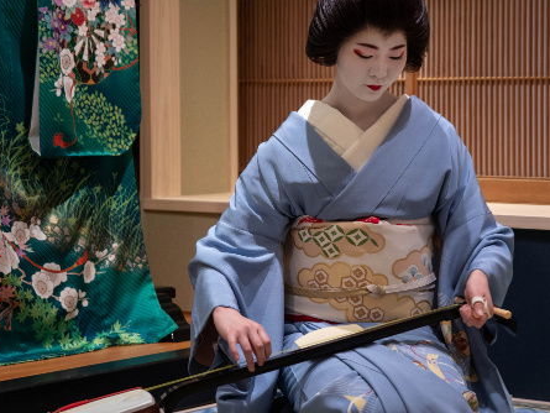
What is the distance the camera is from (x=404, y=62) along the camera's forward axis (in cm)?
293

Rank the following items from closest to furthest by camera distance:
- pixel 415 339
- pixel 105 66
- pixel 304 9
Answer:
pixel 415 339, pixel 105 66, pixel 304 9

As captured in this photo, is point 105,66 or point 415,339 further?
point 105,66

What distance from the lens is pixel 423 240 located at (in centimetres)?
291

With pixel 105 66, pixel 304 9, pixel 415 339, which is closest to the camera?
pixel 415 339

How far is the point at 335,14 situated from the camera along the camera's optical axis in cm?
286

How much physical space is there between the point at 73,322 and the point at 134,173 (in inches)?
24.7

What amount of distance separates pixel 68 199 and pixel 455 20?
1.81m

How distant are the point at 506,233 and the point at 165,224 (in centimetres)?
209

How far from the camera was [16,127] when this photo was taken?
393 cm

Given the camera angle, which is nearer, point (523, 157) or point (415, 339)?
point (415, 339)

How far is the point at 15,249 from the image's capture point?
3.91 m

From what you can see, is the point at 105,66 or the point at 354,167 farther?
the point at 105,66

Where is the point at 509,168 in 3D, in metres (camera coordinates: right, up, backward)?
(0.97, 0.16, -4.67)

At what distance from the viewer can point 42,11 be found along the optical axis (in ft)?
12.9

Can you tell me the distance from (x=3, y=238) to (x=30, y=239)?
122mm

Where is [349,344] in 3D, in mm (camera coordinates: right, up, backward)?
(180, -336, -2747)

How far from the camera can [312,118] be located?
2.97m

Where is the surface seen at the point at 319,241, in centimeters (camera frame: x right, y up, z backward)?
(11, -9, -288)

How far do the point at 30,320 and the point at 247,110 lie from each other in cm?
183

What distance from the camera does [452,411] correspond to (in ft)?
8.67

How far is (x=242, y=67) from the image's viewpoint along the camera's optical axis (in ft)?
17.6

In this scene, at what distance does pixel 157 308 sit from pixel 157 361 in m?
0.53
